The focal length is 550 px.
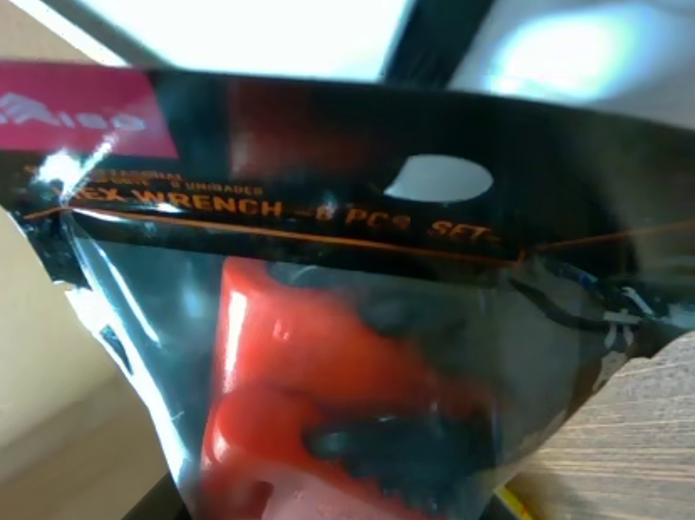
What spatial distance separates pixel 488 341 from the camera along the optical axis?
0.218 feet

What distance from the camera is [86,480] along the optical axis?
719 millimetres

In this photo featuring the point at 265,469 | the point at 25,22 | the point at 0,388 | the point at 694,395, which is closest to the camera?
the point at 265,469

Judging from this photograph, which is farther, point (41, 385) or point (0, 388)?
point (41, 385)

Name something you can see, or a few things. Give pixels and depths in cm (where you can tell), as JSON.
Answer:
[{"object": "clear packet", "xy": [295, 385]}, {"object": "hex wrench packet", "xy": [330, 385], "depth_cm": 6.1}]

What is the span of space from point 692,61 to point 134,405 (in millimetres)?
796

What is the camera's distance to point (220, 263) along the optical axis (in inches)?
2.53

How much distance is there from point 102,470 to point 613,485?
0.729 m

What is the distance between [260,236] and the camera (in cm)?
6.3

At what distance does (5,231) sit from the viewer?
0.302 m

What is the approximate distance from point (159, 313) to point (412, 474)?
36 millimetres

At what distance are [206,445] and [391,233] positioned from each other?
0.105 feet

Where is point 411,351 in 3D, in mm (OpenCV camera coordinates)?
(7, 11, 63)

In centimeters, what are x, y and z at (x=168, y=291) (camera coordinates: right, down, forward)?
(-2.2, 0.4, 6.5)

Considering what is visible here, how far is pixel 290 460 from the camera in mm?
60

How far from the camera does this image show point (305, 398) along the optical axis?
0.061m

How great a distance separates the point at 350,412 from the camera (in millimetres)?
61

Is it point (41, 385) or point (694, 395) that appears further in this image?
point (41, 385)
